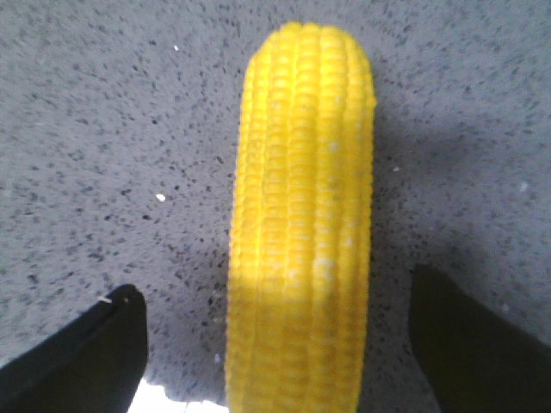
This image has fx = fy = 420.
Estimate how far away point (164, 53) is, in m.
0.19
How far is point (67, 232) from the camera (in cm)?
17.4
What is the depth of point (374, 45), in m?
0.20
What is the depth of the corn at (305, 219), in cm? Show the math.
Actual size ≈ 4.5 cm
Edge pixels: (234, 216), (369, 222)
Apparent size = √((369 - 234)² + (222 - 216)²) = 135 px
Distance = focal length × actual size / apparent size = 420 × 4.5 / 135 = 14.0 cm
